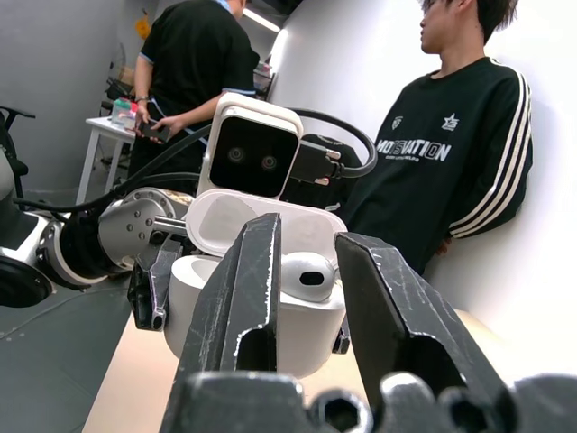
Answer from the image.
1. If you measured from the camera, would the point at (118,214) or the point at (438,306) be closer? Answer in a sentence.
The point at (438,306) is closer.
2. whats closer to the camera the point at (227,26) or the point at (493,141)
Tell me briefly.
The point at (493,141), it seems.
3. The point at (429,190) is how far from the camera? Answer in a sentence.
I'd say 921 mm.
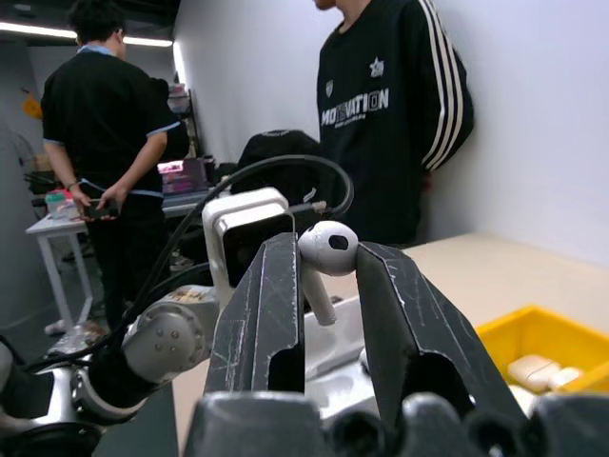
4. If you measured from the camera, would the point at (109,351) or the point at (78,110) be closer? Answer in a sentence.
The point at (109,351) is closer.
5. whats closer to the camera the point at (247,272) or the point at (168,134)
Tell me briefly.
The point at (247,272), it seems.
6. The point at (604,429) is how far from the camera? Answer in a sentence.
I'd say 41 mm.
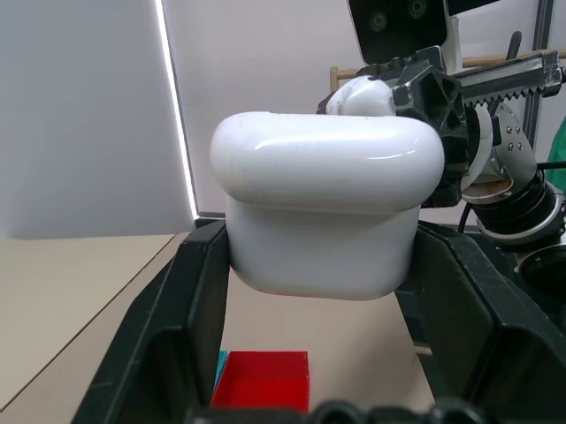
7. If you measured from the camera, would the point at (540,215) or the point at (198,367) be closer? Answer in a sentence.
The point at (198,367) is closer.
8. whats closer to the camera the point at (522,91) or the point at (265,220)
Tell me briefly.
The point at (265,220), it seems.
9. The point at (77,351) is how far from the camera? Answer in a sentence.
I'd say 390 mm.
